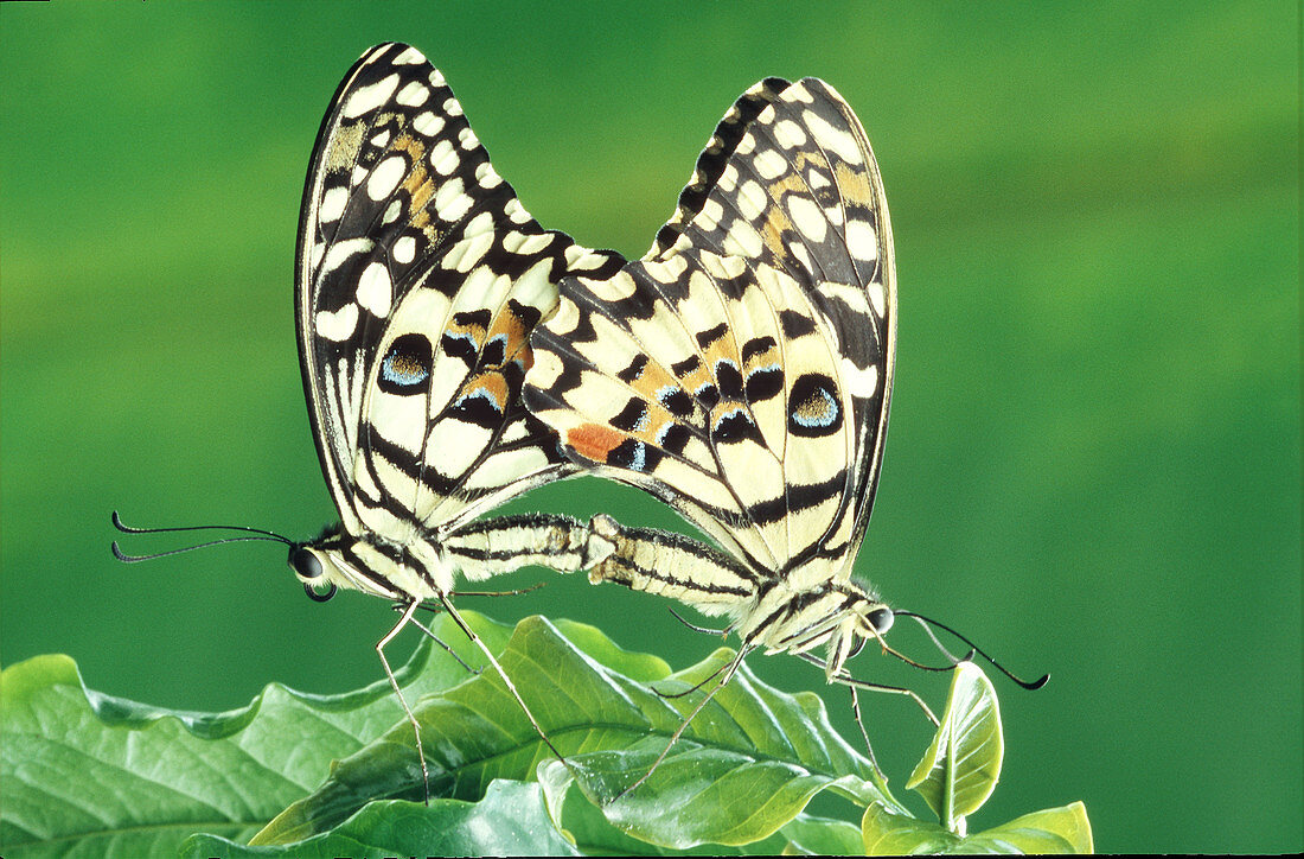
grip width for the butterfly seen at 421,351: 0.069 metres.
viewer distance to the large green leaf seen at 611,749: 0.136 metres.
